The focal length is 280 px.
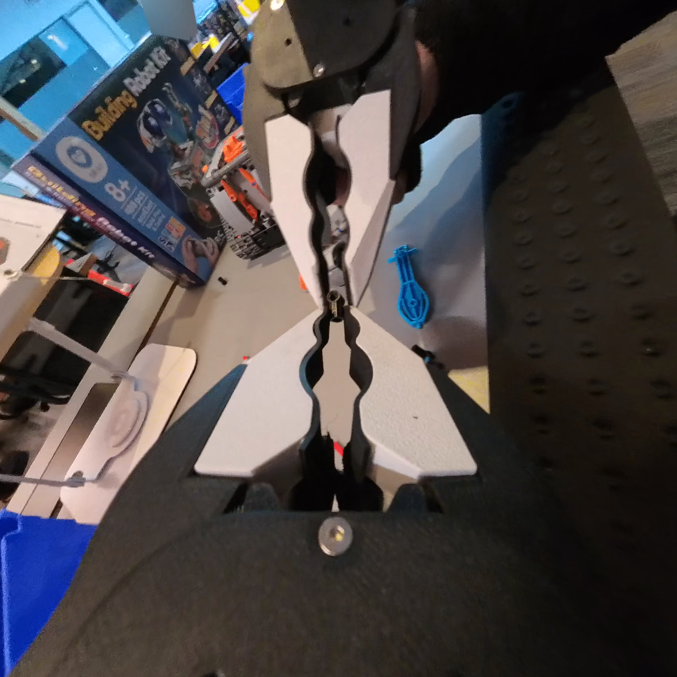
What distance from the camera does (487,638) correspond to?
0.127 feet

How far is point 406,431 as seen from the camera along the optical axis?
0.236ft

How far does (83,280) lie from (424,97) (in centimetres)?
156.9

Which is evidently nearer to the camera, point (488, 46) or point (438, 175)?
point (488, 46)

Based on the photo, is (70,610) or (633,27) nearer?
(70,610)

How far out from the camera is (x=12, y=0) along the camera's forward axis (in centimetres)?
436.6

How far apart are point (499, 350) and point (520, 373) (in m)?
0.021

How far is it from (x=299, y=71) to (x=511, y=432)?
215 millimetres

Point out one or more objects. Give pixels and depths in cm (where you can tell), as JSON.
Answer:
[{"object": "grey tabletop", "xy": [227, 322], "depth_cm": 37.9}, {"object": "tracked model", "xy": [242, 205], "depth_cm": 34.7}, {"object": "white board", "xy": [161, 370], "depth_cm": 39.7}, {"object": "small black connector pin", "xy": [335, 306]}, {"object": "black studded mat", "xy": [586, 329], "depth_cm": 15.9}, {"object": "dark blue toy-kit box", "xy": [139, 176], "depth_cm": 37.5}]

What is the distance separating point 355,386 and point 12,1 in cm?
833.9

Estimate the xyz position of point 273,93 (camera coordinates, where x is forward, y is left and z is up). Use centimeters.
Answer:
(14.7, 3.3, 12.7)

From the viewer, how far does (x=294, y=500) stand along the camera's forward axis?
0.194 m

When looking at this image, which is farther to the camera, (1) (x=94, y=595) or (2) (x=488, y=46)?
(2) (x=488, y=46)

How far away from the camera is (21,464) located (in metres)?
2.237

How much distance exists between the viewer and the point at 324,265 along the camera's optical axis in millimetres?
153

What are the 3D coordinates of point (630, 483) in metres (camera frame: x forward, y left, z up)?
(0.124, -0.128, -0.063)

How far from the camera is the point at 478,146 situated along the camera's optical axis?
0.297 m

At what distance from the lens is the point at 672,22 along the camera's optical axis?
1.153 meters
